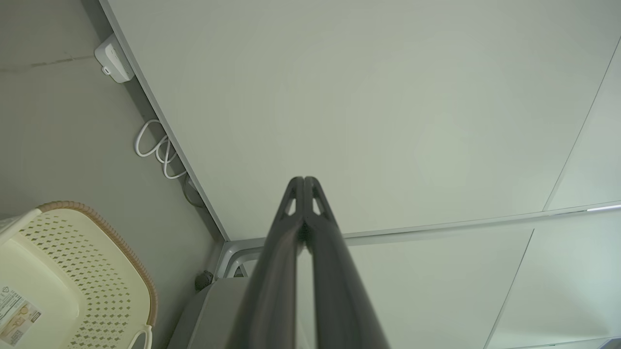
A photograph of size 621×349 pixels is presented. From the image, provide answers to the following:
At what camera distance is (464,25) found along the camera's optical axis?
52.1 cm

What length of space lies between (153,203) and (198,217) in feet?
0.745

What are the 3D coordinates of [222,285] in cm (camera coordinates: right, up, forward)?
(-25.8, -35.6, 70.3)

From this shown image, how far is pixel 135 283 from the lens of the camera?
431 millimetres

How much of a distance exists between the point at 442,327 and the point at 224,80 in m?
1.610

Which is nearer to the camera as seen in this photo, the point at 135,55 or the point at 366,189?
the point at 135,55

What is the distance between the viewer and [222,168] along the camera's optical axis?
74.8 cm

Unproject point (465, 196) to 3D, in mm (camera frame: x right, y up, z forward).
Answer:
(525, -101, 787)

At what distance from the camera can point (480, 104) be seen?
61.6 cm

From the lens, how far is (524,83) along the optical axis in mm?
581

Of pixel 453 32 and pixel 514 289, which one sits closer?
pixel 453 32

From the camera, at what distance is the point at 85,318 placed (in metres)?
0.419

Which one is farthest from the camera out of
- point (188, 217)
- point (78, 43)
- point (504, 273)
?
point (504, 273)

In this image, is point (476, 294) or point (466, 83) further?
point (476, 294)

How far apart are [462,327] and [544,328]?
0.440 m

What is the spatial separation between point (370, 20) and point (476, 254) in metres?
0.949

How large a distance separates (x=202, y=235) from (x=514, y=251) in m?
1.229

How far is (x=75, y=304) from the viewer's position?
0.421m

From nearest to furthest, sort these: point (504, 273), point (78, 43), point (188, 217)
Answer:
1. point (78, 43)
2. point (188, 217)
3. point (504, 273)

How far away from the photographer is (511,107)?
61.5 centimetres

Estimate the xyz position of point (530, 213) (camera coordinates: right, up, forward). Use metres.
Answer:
(0.793, -0.167, 0.818)

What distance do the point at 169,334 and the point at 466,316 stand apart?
1.370 meters

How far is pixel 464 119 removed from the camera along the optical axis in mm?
640
